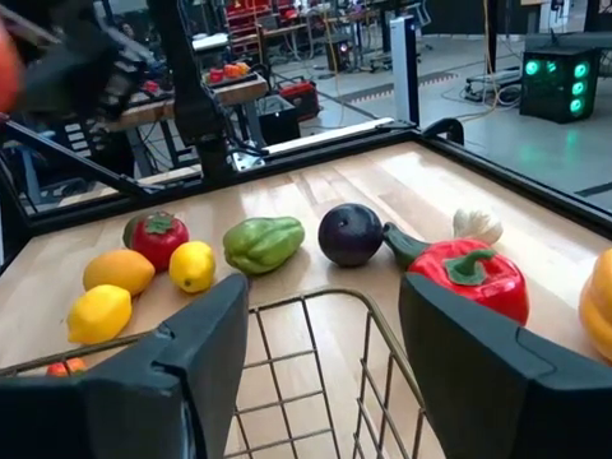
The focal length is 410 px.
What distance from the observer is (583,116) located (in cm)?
335.9

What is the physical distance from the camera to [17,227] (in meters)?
0.69

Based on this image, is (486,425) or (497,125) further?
(497,125)

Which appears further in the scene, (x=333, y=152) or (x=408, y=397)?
(x=333, y=152)

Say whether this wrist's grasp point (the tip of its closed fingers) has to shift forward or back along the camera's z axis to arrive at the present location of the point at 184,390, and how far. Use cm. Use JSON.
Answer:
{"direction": "back", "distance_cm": 5.1}

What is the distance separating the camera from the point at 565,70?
3194 mm

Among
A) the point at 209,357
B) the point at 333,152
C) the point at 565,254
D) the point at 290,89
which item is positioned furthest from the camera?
the point at 290,89

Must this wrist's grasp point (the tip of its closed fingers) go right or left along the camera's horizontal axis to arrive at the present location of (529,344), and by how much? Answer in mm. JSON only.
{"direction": "right", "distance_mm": 33}

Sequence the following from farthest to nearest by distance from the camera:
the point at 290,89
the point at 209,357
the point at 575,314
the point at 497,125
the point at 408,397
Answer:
the point at 290,89, the point at 497,125, the point at 575,314, the point at 408,397, the point at 209,357

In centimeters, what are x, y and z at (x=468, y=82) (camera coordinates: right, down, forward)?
(160.7, -146.4, 416.2)

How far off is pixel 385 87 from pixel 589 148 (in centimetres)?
224.2

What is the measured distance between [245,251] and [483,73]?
4.72m

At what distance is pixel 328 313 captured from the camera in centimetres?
38.8

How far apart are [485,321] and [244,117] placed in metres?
2.19

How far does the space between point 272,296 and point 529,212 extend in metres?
0.31

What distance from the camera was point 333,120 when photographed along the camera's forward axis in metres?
3.89

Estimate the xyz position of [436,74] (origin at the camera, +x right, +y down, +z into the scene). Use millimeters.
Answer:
(1443, -1721, 4636)

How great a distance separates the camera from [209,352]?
70mm

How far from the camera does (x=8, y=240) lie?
670 mm

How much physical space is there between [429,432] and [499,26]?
204.74 inches

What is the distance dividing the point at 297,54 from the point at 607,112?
3.20m

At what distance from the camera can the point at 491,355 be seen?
0.07 metres

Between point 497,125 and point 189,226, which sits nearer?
point 189,226

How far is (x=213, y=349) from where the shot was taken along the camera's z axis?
71 millimetres

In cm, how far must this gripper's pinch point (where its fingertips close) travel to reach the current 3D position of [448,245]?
23.2

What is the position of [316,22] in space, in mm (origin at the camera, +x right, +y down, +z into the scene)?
(122, -2470, 4890)

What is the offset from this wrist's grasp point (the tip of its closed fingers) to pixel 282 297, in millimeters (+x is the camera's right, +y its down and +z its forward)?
(-29, 51, 312)
